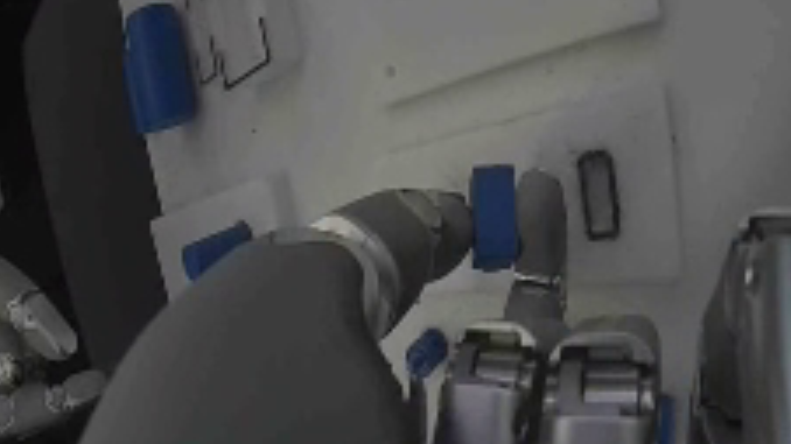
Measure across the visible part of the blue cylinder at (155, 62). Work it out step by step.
Actual size ≈ 5.9 cm
Endpoints: (145, 9), (168, 126)
Size in the image = √((168 - 145)² + (126 - 9)²) = 119 px
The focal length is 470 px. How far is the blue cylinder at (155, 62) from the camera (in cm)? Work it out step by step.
Distance = focal length · actual size / size in the image = 470 · 5.9 / 119 = 23.3 cm
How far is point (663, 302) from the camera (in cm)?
15.2
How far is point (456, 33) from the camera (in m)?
0.162
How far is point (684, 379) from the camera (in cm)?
15.3
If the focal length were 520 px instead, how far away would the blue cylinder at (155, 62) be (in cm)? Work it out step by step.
Distance = focal length · actual size / size in the image = 520 · 5.9 / 119 = 25.8 cm
